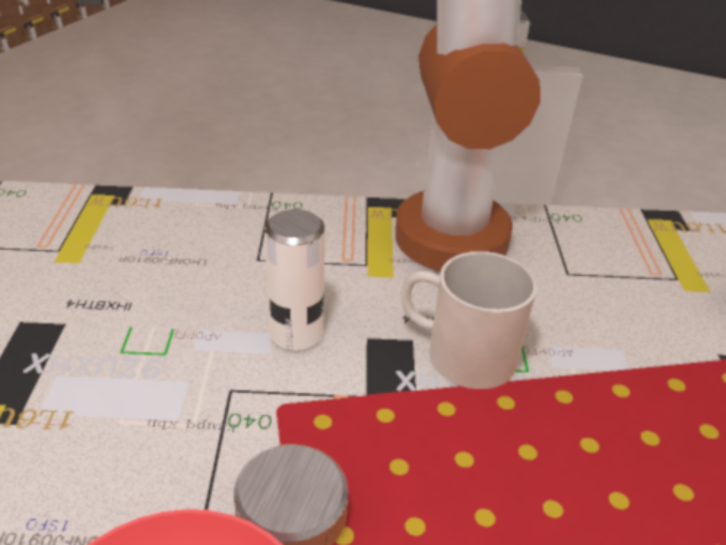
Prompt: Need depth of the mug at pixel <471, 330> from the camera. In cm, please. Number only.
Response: 63.0

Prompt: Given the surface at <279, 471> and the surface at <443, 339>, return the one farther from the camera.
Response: surface at <443, 339>

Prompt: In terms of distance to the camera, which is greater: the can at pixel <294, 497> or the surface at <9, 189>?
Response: surface at <9, 189>

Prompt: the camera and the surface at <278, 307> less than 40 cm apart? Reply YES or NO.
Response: NO

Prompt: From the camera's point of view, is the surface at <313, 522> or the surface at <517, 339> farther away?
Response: surface at <517, 339>

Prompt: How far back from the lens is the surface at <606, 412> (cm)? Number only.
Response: 65.6

